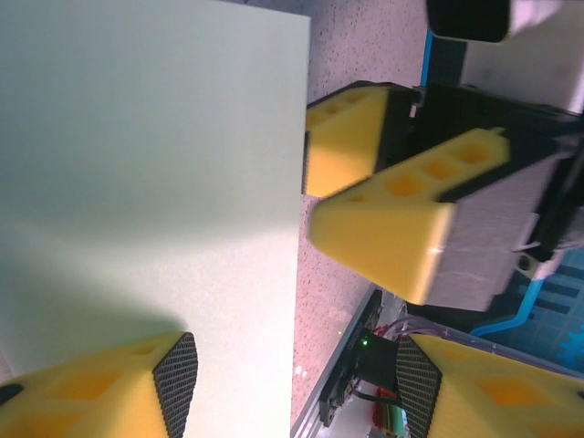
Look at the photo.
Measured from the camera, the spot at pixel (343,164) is 15.9 cm away.
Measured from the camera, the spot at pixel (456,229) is 9.6 cm away.
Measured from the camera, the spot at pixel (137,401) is 6.1 cm away.
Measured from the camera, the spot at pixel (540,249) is 13.5 cm away.
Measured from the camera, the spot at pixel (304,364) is 33.3 cm away.
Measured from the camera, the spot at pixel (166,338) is 8.3 cm away.
